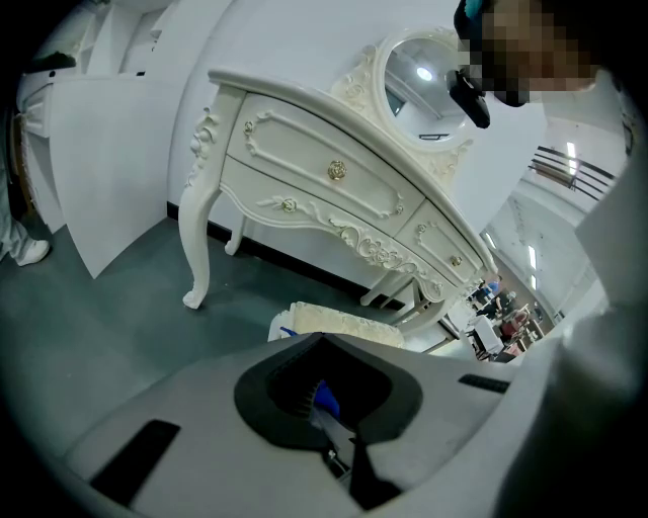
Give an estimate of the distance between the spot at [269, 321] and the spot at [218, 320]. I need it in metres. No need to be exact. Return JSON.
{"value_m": 0.23}
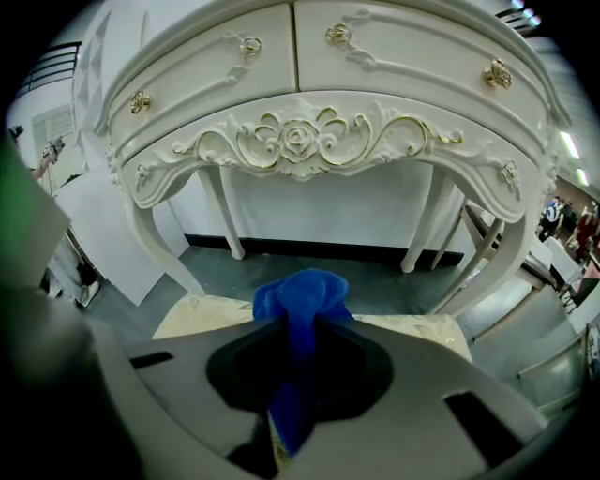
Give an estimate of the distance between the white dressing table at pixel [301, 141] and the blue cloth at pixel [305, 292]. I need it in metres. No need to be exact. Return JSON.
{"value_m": 0.13}
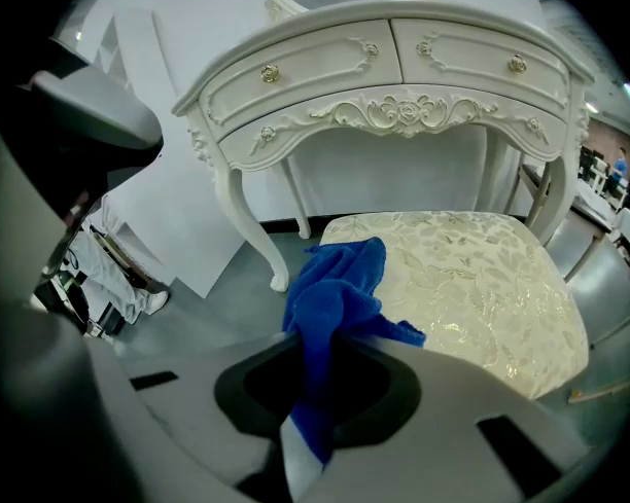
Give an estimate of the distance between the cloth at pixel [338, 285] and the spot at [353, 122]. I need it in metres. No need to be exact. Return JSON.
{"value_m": 0.27}
